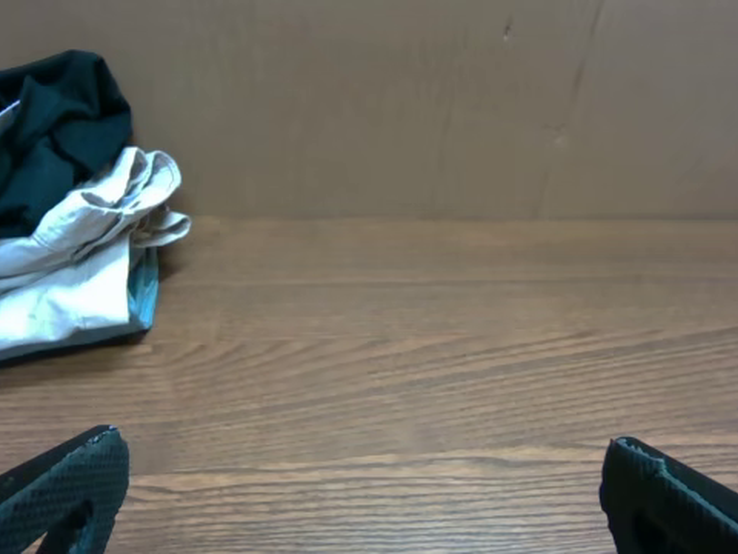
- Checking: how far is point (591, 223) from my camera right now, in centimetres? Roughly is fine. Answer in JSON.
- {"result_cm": 66}
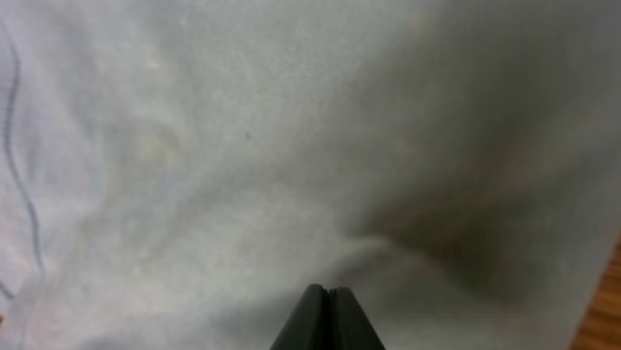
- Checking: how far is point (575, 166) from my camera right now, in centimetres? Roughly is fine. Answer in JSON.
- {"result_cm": 10}
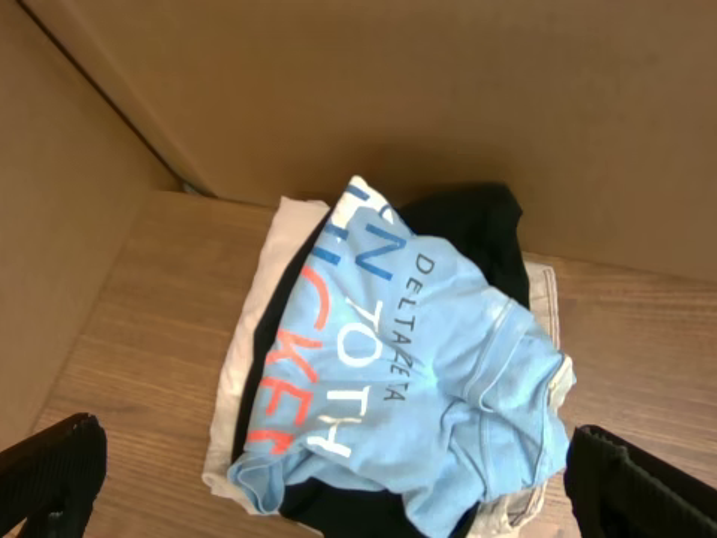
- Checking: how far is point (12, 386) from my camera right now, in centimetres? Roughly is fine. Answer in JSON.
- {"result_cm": 46}
